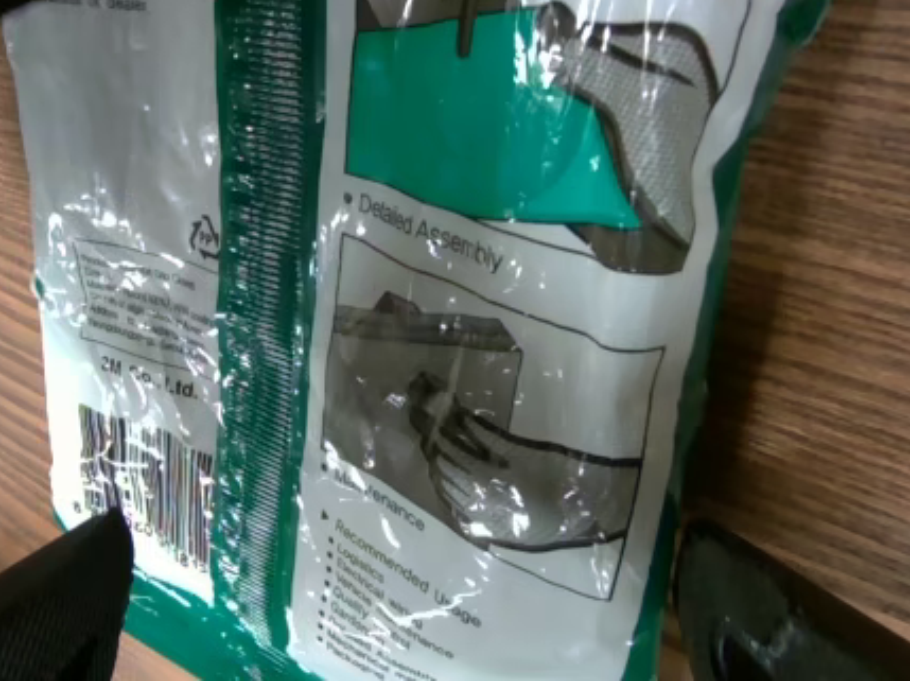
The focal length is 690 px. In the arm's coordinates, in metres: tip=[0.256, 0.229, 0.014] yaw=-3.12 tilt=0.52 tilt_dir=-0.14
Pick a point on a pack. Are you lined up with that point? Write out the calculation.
Pack: at (393, 121)
Spot straight below the gripper: (425, 521)
Offset right in the image ≈ -0.006 m
Offset up in the image ≈ 0.056 m
Image right, in the arm's axes = (cos(yaw), sin(yaw)) = (cos(-3.12), sin(-3.12)) = (-1.000, -0.022)
Image up, in the arm's axes = (-sin(yaw), cos(yaw)) = (0.022, -1.000)
Move = offset right × image right + offset up × image up = -0.006 × (-1.000, -0.022) + 0.056 × (0.022, -1.000) = (0.007, -0.056) m
Goal = tip + move = (0.256, 0.229) + (0.007, -0.056) = (0.263, 0.173) m
Distance to move = √(0.007² + (-0.056)²) = 0.056 m
Lined up (within 0.02 m)? 0.056 ≥ 0.02, so no
